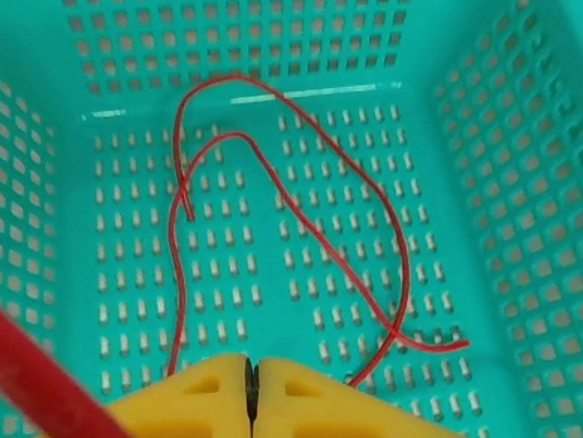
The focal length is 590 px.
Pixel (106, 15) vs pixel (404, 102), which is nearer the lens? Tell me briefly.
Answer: Weighing pixel (106, 15) against pixel (404, 102) for camera distance, the nearer is pixel (106, 15).
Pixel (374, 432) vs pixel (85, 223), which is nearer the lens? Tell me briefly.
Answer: Weighing pixel (374, 432) against pixel (85, 223) for camera distance, the nearer is pixel (374, 432).
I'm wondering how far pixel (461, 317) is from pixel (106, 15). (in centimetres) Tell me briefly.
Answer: The segment joining pixel (106, 15) and pixel (461, 317) has a length of 21.7 cm.
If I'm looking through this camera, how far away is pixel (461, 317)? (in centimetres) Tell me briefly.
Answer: In camera coordinates, pixel (461, 317) has a depth of 28.5 cm.
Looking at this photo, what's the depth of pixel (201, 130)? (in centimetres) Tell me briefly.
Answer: Relative to the camera, pixel (201, 130) sits at a depth of 30.9 cm.
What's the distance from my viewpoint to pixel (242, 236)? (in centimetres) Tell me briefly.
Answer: Pixel (242, 236) sits 29.0 cm from the camera.
